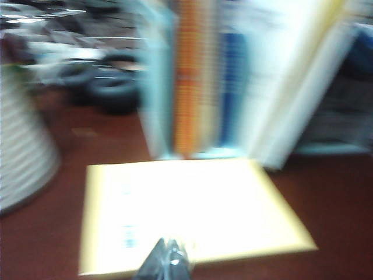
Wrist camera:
How long is the pale-yellow paperback at (186,216)? Tell me briefly.
Around 20.9 cm, longest side.
Camera distance of the pale-yellow paperback at (186,216)? Tell me briefly.
That's 25.5 cm.
